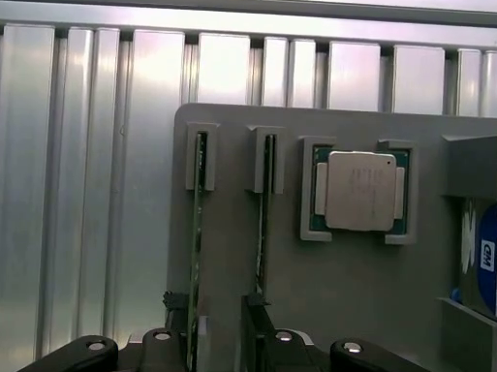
Looking at the picture, what's the actual width of the square metal-capped processor at [362, 177]? I need it in inches.
Answer:
Roughly 1.5 in.
distance camera the square metal-capped processor at [362, 177]
I need it in inches.
Answer:
Roughly 8.2 in.
